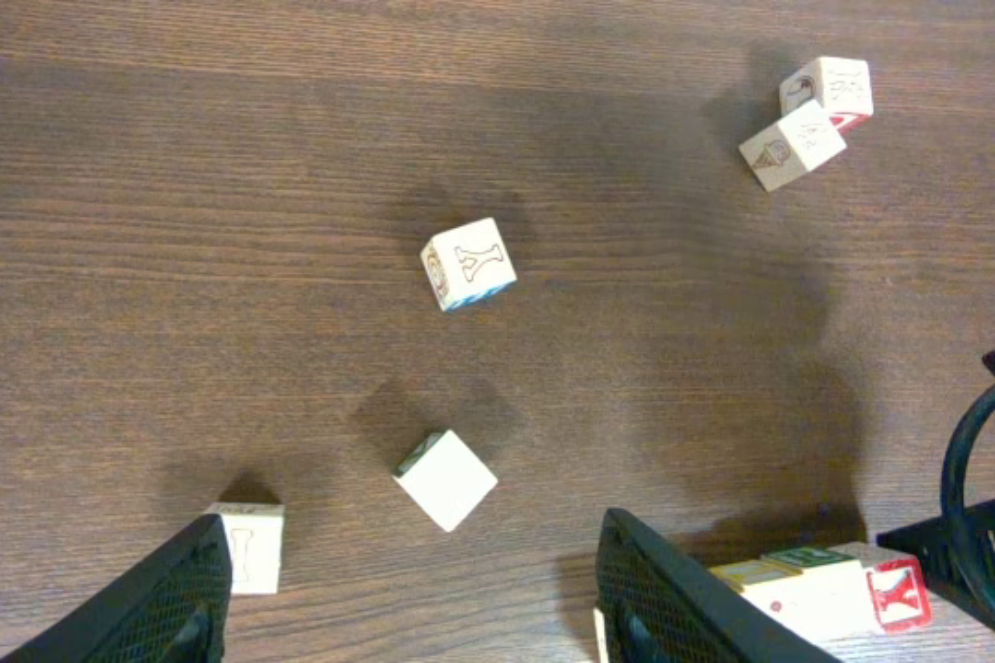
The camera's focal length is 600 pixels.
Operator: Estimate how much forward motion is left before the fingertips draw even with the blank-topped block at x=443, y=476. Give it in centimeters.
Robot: Approx. 12.4 centimeters.
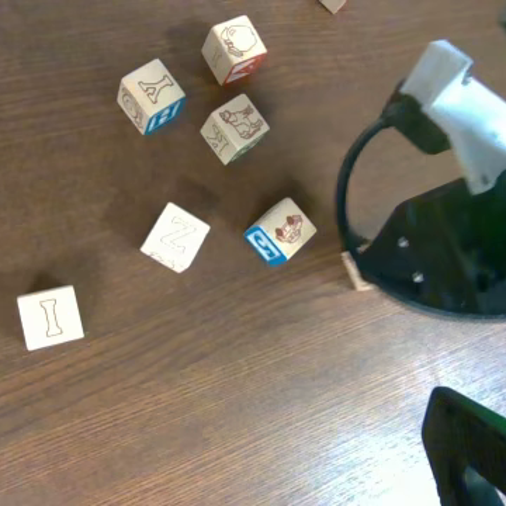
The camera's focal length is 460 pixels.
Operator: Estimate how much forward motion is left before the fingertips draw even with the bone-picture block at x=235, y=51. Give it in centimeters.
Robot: Approx. 26.8 centimeters.
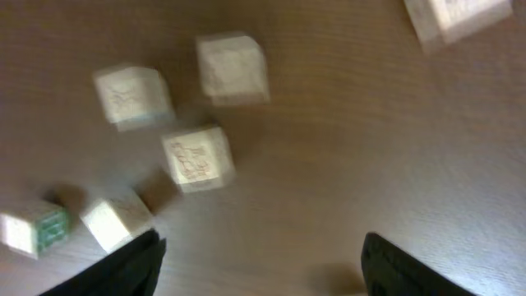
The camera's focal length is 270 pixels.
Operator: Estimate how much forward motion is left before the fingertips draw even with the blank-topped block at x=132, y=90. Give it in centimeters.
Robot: Approx. 9.5 centimeters.
